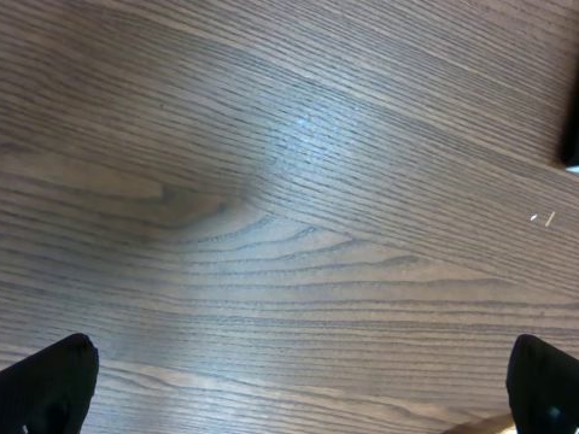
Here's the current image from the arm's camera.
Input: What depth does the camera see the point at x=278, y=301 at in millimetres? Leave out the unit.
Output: 277
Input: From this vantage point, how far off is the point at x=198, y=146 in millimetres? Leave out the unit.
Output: 241
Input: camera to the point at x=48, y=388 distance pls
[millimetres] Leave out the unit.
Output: 76
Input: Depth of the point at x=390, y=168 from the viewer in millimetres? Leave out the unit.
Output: 273
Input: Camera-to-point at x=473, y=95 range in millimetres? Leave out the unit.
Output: 274
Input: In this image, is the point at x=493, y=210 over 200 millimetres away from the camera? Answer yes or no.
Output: yes
